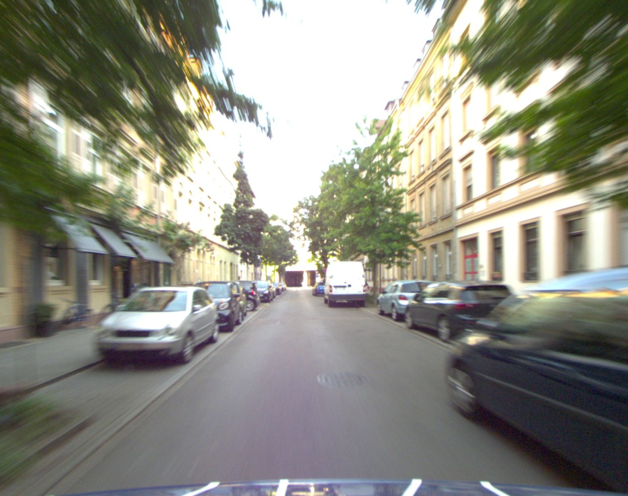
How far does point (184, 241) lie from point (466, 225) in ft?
45.1

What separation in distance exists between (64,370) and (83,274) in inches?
228

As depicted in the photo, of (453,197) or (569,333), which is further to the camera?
(453,197)

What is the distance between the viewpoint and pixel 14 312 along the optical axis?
343 inches

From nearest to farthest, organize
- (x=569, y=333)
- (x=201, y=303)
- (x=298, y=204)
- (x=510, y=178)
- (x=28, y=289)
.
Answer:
(x=569, y=333)
(x=201, y=303)
(x=28, y=289)
(x=510, y=178)
(x=298, y=204)

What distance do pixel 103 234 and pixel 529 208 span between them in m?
14.9

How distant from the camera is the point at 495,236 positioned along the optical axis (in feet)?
57.1

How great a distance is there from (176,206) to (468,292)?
1676cm

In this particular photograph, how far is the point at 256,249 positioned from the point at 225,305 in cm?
1213

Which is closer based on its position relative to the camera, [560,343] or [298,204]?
[560,343]

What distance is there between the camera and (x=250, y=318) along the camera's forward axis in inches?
654

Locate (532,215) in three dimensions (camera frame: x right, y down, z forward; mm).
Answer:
(7537, -1063, 14595)

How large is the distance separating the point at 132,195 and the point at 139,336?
30.4ft

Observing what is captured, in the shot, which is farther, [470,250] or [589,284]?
[470,250]

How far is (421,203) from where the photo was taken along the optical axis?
27224mm

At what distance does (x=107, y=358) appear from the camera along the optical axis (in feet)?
20.5

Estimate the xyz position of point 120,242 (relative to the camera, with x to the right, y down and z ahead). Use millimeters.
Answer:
(-7406, -180, 14351)

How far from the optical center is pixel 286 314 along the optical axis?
60.4 feet

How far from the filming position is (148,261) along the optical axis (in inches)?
579

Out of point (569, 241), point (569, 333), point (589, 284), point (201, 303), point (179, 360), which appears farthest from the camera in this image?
point (569, 241)

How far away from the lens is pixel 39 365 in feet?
22.4

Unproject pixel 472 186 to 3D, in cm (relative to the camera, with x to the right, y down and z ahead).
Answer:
(741, -282, 1976)

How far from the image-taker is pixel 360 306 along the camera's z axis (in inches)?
824
